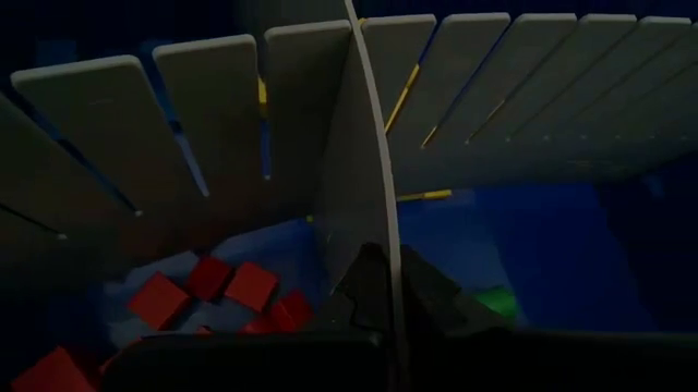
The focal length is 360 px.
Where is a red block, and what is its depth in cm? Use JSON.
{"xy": [251, 288], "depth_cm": 25.8}
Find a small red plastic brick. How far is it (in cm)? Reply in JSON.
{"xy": [212, 271], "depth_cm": 25.9}
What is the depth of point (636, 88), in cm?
19.7
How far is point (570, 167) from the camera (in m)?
0.313
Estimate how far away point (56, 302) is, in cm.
23.9
